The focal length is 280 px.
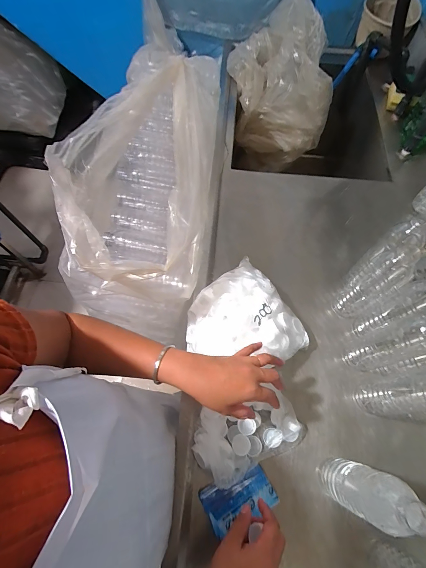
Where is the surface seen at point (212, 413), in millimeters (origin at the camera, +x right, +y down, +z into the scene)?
(-1, 223, 454)

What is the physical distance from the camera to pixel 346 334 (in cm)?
59.4

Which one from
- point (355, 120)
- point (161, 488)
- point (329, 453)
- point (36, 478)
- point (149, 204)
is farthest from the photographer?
point (355, 120)

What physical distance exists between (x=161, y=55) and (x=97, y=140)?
0.336 metres

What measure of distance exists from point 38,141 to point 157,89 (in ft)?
5.632

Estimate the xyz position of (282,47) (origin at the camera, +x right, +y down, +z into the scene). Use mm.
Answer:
(206, -692, 874)

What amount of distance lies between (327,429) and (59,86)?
2451 millimetres

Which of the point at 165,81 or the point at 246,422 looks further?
the point at 165,81

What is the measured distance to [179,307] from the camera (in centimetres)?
54.0

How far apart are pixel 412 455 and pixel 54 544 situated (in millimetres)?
550

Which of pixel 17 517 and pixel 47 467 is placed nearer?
pixel 17 517

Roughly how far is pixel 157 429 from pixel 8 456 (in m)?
0.226

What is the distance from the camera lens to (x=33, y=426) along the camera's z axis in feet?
0.669

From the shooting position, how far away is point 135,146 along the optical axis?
664mm

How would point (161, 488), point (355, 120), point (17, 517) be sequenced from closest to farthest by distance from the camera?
point (17, 517)
point (161, 488)
point (355, 120)

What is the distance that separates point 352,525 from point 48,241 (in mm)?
2105

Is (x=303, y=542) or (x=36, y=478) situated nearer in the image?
(x=36, y=478)

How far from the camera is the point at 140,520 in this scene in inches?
10.30

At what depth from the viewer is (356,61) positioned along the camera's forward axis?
98.7cm

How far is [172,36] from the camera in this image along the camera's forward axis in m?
1.200

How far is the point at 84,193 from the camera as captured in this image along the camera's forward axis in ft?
1.554

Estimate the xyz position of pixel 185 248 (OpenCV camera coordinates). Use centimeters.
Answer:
(-4.3, -5.3, 44.1)

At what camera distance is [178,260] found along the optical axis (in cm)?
45.7
